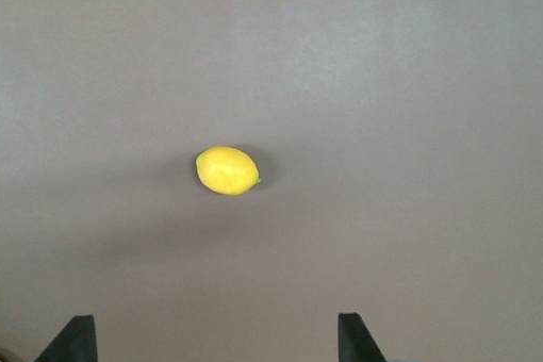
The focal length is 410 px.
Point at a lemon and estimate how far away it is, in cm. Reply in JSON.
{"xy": [227, 170], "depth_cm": 54.1}
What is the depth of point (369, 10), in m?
0.54
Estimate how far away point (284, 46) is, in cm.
55.5
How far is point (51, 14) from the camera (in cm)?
56.8
